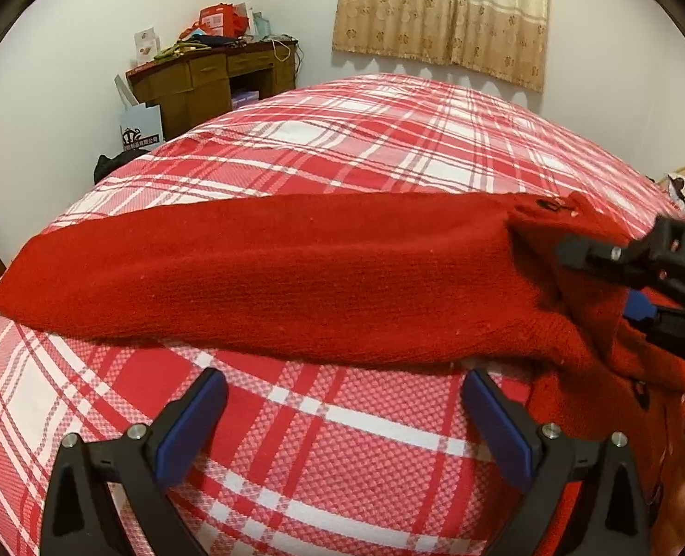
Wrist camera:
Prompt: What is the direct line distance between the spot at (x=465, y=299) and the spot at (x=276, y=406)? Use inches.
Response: 3.8 inches

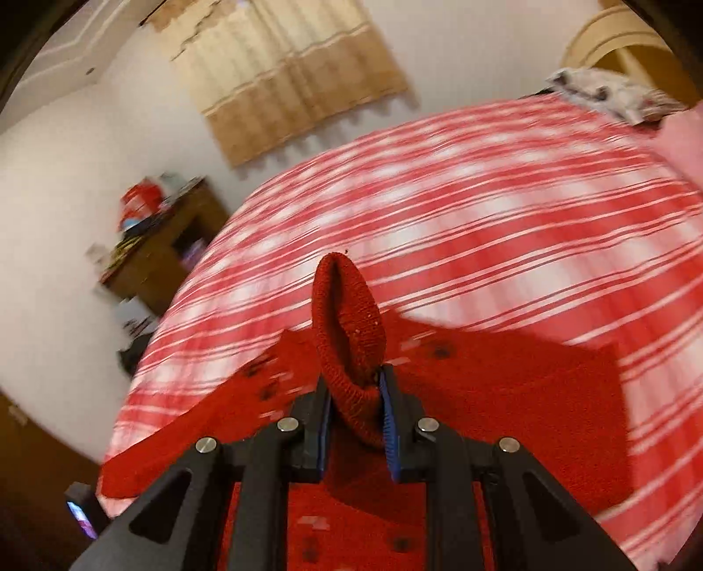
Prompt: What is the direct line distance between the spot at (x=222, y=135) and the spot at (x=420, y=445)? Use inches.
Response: 91.8 inches

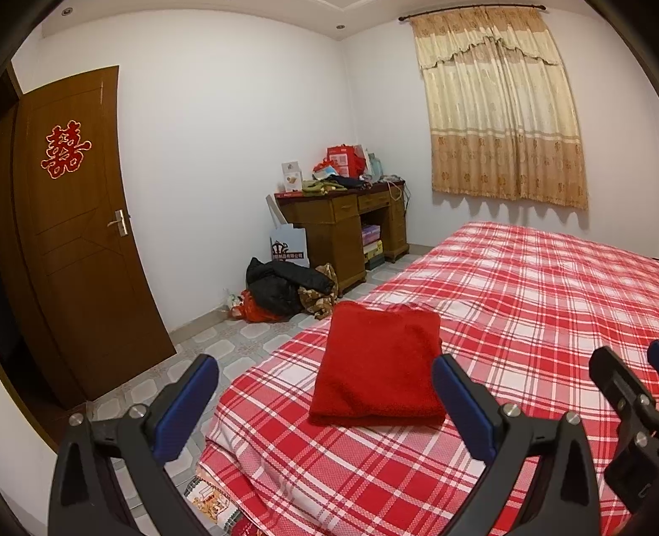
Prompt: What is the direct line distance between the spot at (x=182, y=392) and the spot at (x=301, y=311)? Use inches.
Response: 66.9 inches

